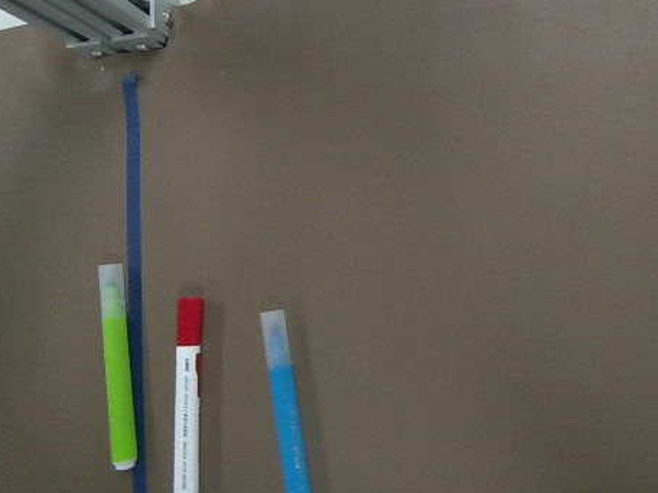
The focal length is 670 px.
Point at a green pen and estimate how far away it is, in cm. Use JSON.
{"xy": [120, 397], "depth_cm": 43.8}
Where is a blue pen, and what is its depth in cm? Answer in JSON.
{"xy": [289, 433], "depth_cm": 41.3}
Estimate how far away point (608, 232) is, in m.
0.396
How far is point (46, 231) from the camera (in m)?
0.472
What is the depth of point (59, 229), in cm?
47.0
